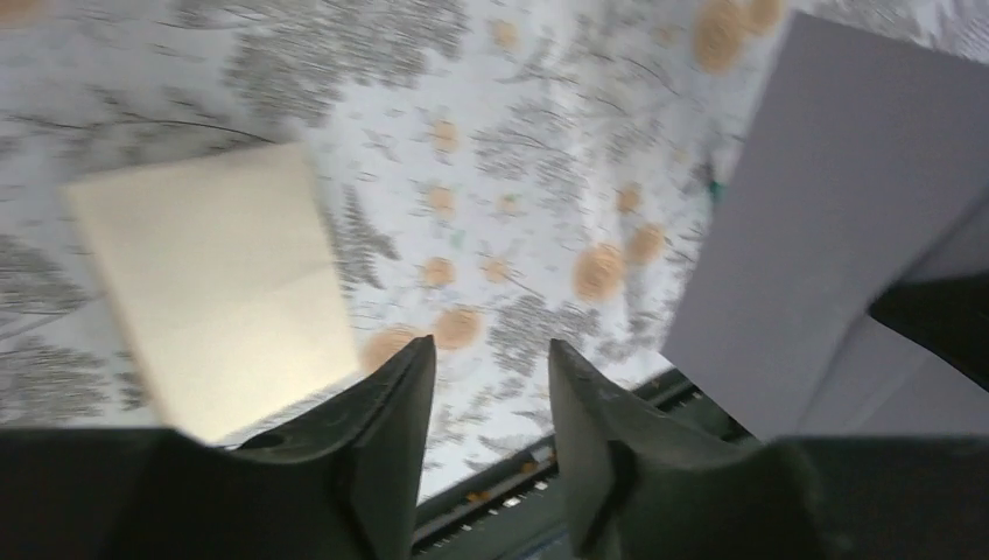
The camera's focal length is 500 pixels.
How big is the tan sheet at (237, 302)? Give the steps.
Actual span ≈ 13.3 cm
Opposite edges: (178, 162), (283, 412)
Span in pixels = √((283 − 178)² + (412 − 162)²) = 271 px
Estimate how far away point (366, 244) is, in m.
0.27
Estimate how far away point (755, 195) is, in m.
0.24
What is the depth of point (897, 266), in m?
0.20
